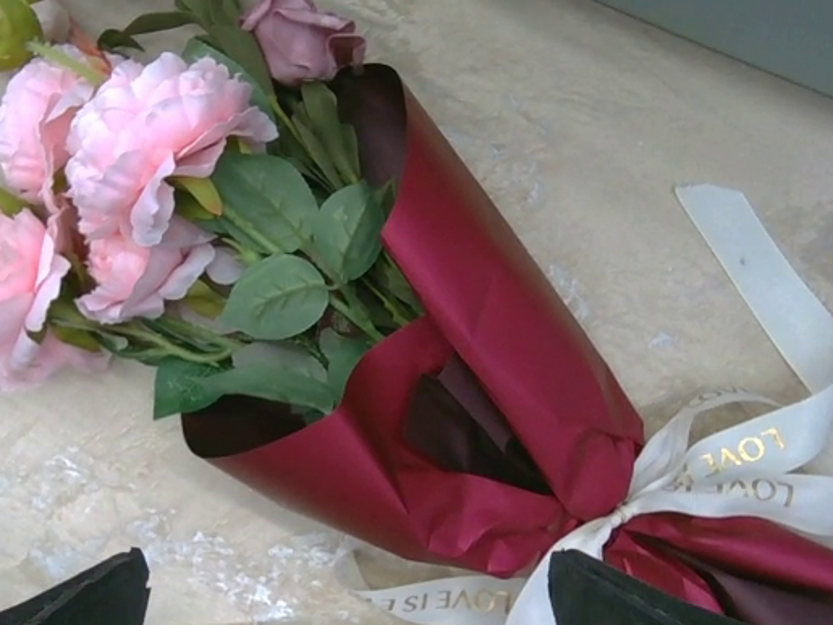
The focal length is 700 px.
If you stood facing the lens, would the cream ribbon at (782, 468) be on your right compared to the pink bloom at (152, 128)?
no

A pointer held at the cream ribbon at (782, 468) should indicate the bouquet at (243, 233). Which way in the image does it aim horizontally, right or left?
left

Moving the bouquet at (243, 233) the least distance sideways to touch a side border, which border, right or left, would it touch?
left

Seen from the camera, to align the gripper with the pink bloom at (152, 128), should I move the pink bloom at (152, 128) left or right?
right

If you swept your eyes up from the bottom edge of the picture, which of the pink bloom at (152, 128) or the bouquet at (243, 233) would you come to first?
the bouquet

